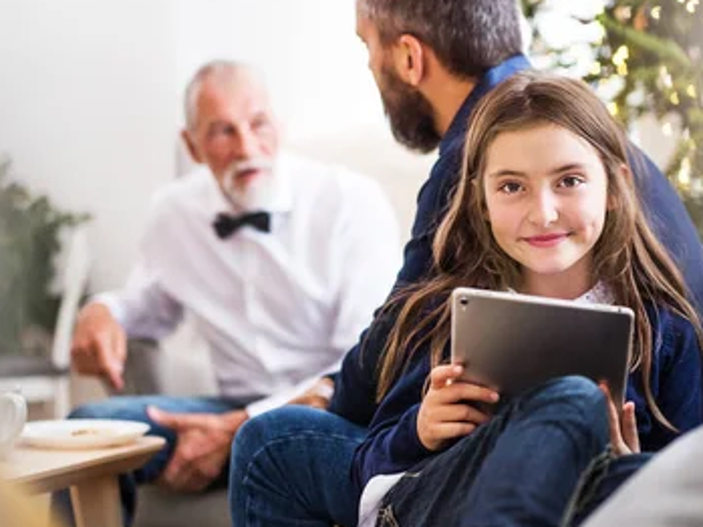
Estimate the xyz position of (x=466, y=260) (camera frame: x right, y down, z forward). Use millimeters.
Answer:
(75, -2, 916)

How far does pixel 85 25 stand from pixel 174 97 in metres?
0.21

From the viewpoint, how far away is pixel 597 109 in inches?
36.1

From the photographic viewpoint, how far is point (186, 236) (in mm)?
1983

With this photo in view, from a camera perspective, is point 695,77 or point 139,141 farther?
point 139,141

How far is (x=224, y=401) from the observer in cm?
183

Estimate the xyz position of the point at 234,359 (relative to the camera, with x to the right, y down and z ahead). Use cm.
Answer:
(-15, 13, 188)

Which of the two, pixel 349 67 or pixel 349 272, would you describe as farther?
pixel 349 67

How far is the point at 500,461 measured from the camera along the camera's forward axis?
0.68 metres

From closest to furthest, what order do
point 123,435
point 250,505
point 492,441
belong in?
point 492,441 → point 250,505 → point 123,435

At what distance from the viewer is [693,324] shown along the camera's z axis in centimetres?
91

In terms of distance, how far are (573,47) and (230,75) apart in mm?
505

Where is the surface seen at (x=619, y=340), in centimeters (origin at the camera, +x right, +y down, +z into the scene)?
(15, 4, 78)

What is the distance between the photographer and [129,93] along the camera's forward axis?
2611 millimetres

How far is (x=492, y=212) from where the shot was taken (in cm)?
89

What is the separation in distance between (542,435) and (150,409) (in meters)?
1.08

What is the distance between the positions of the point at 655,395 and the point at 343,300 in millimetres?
849

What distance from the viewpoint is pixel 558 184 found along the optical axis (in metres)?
0.87

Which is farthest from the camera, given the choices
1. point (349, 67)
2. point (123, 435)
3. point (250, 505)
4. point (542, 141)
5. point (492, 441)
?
point (349, 67)

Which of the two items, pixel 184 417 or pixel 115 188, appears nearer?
pixel 184 417

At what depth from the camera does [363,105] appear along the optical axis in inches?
88.2

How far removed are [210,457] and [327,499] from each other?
62 cm

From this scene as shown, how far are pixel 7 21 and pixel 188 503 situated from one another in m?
1.06
